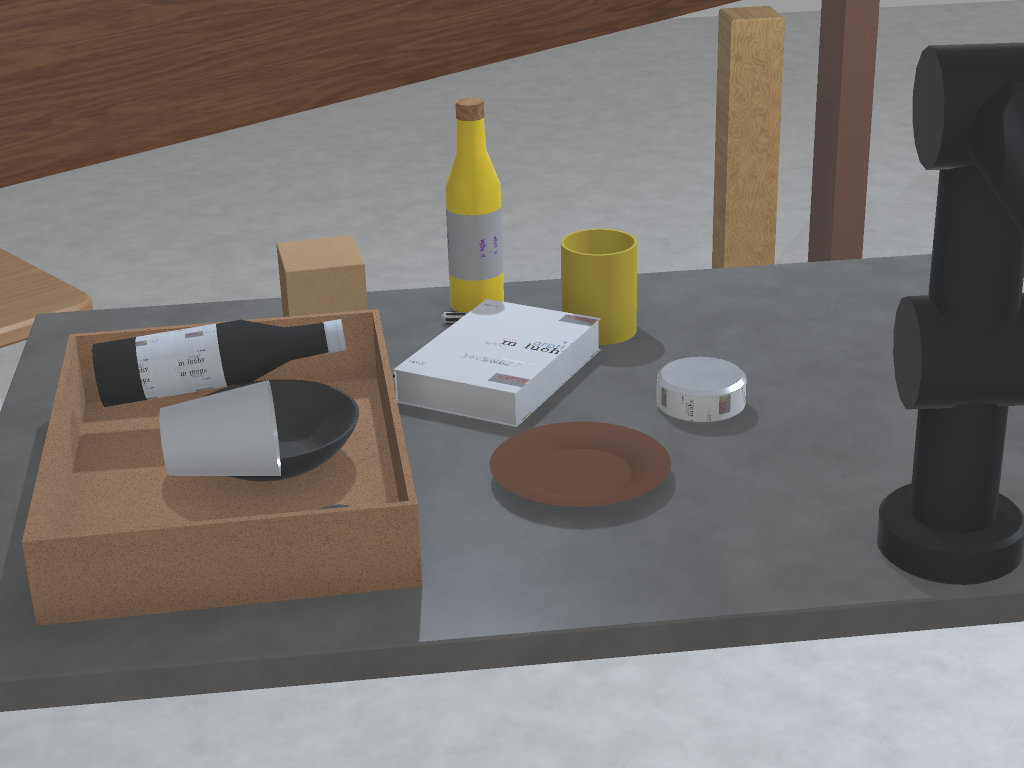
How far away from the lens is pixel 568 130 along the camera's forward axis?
4.814m

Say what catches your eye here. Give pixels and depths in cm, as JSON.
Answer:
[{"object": "plate", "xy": [580, 464], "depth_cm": 149.3}, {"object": "book", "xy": [497, 362], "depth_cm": 162.0}]

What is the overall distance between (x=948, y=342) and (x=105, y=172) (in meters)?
3.674

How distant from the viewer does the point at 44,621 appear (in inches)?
50.58

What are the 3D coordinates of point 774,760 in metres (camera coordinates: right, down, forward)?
(0.347, 0.497, 2.195)

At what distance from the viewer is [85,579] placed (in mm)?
1275

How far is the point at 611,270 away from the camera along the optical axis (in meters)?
1.705

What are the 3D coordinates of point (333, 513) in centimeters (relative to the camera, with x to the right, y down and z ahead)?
(-13.8, 10.0, 128.3)

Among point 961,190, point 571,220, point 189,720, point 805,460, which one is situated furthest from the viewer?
point 571,220

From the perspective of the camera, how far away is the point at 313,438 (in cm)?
154.2

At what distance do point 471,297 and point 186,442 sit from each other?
52.7 centimetres

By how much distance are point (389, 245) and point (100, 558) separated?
2762 mm

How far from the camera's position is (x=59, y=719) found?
2.317 metres

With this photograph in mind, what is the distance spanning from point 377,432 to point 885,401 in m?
0.489

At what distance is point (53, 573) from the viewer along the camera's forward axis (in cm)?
126.8

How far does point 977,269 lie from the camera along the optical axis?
1.213 m

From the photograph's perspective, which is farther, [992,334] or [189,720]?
[189,720]

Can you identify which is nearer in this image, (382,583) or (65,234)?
(382,583)
